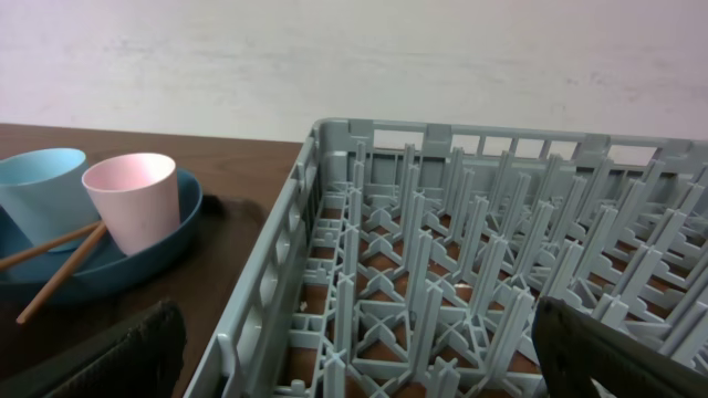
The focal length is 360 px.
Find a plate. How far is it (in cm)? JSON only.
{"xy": [108, 272], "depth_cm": 27.9}
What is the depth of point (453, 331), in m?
0.269
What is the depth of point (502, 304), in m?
0.306
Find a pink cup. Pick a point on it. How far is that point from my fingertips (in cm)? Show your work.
Where the fingertips would meet: pixel (350, 329), depth ≈ 9.5 cm
Pink cup: pixel (146, 224), depth ≈ 31.3 cm
Forward = object depth − fingertip depth = 31.3 − 9.5 = 21.8 cm
Right of the fingertips ≈ -17.9 cm
Down from the fingertips ≈ -1.1 cm
Total distance = √(forward² + right² + down²) = √(21.8² + (-17.9)² + (-1.1)²) = 28.2 cm
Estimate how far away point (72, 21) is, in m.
0.543
